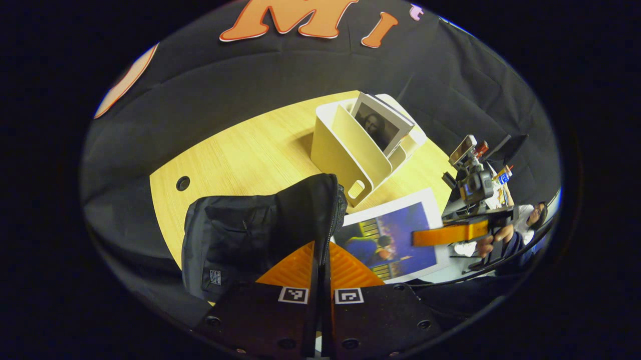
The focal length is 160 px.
**Question:** what depth is the surface at (221,80) at
Measure in cm. Round it. Leave out the unit.
**Answer:** 30

**Question:** I'm checking: the surface at (277,276) further than 4.6 cm from the camera? Answer yes or no.
**Answer:** yes

**Question:** Give me the range from the camera to the surface at (237,121). Measure in cm. Round it. Leave out the unit.
**Answer:** 52

**Question:** For this image, determine the depth of the surface at (311,251). Measure in cm. Round it. Leave out the unit.
**Answer:** 12

**Question:** Determine the distance from the surface at (259,150) to the surface at (283,157). Measure in cm. Round it. Leave out the unit.
**Answer:** 9

**Question:** Say which is more distant from the camera: the surface at (438,103) or the surface at (259,150).
**Answer:** surface at (438,103)

**Question:** Tell me how far into the scene the surface at (283,157) sits, measured from the camera. Measure in cm. Round it. Leave out the unit.
**Answer:** 50

**Question:** The surface at (311,251) to the surface at (221,80), how far, in cm? Round it. Leave out the unit.
**Answer:** 53

